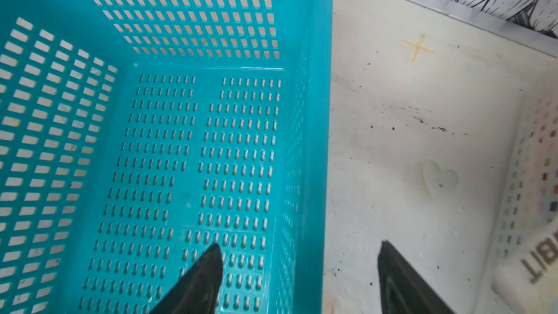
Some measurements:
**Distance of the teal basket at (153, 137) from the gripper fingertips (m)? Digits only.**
0.216

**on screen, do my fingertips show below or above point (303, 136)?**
below

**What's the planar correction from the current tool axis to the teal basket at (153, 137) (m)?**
left 0.154; down 0.028

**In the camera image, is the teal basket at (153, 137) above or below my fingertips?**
above

